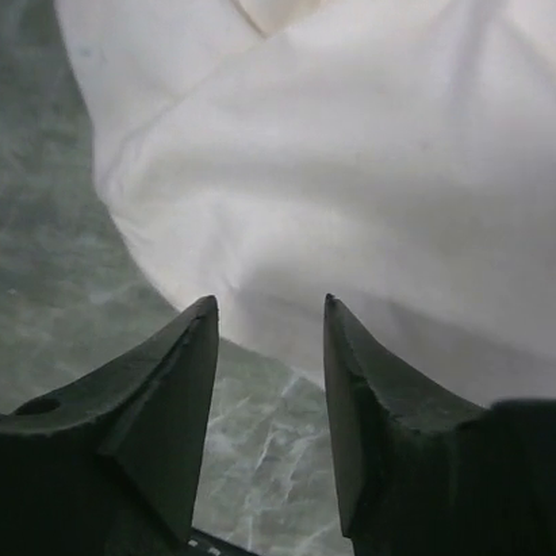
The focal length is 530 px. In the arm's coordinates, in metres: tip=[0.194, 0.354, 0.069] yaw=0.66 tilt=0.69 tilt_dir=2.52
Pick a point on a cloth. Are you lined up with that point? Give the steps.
Cloth: at (441, 126)
Where the gripper would land, going straight down: (290, 286)
Error right in the picture ≈ 0.044 m
Error up in the picture ≈ 0.050 m
Picture right, in the arm's axes = (cos(yaw), sin(yaw)) = (cos(0.66), sin(0.66)) = (0.790, 0.613)
Picture up, in the arm's axes = (-sin(yaw), cos(yaw)) = (-0.613, 0.790)
Move = error right × picture right + error up × picture up = 0.044 × (0.790, 0.613) + 0.050 × (-0.613, 0.790) = (0.004, 0.066) m
Target = tip + move = (0.194, 0.354) + (0.004, 0.066) = (0.198, 0.420) m
Length of the move = √(0.004² + 0.066²) = 0.066 m
Lined up (within 0.02 m)? 0.066 ≥ 0.02, so no
